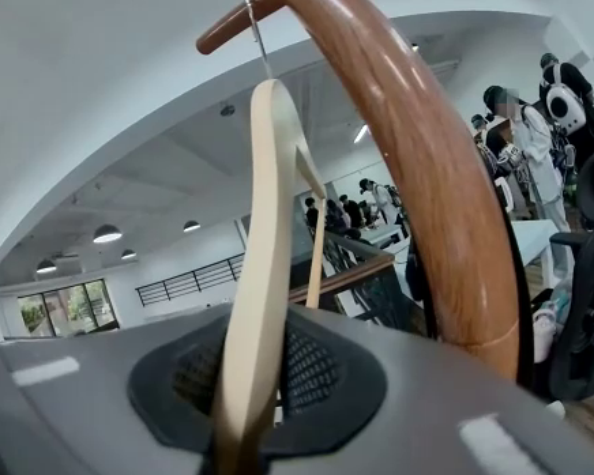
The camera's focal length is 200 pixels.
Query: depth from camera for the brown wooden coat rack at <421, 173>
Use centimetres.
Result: 6 cm
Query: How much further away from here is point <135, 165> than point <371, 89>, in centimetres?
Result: 300 cm
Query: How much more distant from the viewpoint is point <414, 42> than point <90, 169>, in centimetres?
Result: 107 cm
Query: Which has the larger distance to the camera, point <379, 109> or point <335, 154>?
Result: point <335, 154>
